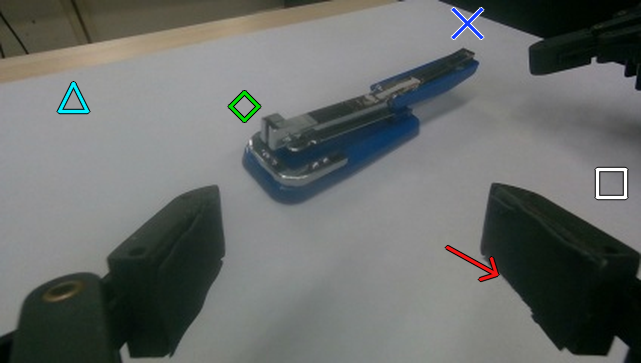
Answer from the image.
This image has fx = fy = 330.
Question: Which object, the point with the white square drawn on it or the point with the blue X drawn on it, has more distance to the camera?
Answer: Of the point with the white square drawn on it and the point with the blue X drawn on it, the camera is farther from the point with the blue X drawn on it.

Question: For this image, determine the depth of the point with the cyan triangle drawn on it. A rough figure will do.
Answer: The range from the camera to the point with the cyan triangle drawn on it is 25 centimeters.

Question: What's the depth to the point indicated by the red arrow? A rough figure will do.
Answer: The z-distance from the camera to the point indicated by the red arrow is 17 centimeters.

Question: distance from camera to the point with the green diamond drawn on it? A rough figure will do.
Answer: Seen from the camera, the point with the green diamond drawn on it lies at a depth of 26 centimeters.

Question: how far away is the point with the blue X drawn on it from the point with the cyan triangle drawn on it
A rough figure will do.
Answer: The point with the cyan triangle drawn on it and the point with the blue X drawn on it sit about 47 centimeters from each other.

